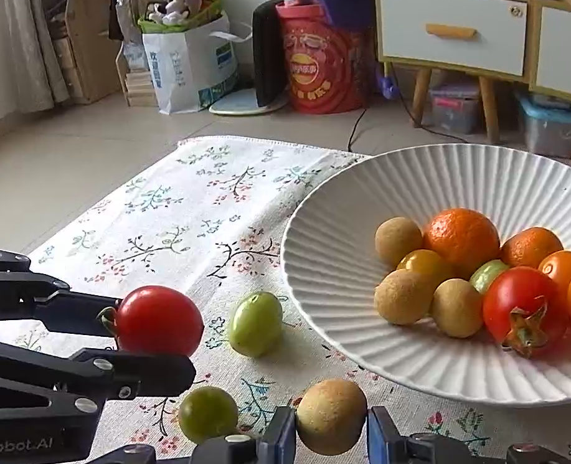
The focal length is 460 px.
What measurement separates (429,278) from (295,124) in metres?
1.16

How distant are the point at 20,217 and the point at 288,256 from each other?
1.24 m

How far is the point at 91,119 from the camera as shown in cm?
180.4

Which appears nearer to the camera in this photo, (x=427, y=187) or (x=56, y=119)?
(x=427, y=187)

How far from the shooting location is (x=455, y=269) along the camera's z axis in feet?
0.73

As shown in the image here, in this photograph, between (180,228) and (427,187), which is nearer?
(427,187)

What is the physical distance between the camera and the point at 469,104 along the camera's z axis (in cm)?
109.4

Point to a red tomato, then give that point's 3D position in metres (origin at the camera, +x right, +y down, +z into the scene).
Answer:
[524, 306], at (0.094, 0.027, 0.163)

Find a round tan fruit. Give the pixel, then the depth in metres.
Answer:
(332,416), 0.124 metres

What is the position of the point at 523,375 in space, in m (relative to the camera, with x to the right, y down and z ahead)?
(0.094, 0.055, 0.159)

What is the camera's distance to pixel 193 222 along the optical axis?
35.2 centimetres

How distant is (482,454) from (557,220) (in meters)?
0.16

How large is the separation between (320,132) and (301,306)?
1.10 m

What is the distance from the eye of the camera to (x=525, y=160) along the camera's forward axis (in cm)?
27.9

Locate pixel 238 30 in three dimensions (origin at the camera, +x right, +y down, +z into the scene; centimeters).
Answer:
(-17.7, -71.8, 152.7)

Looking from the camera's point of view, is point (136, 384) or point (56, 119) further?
point (56, 119)

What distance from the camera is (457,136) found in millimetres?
1144

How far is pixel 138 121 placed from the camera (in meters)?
1.63

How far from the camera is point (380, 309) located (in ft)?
0.66

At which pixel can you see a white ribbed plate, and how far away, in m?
[459,180], 0.290 m
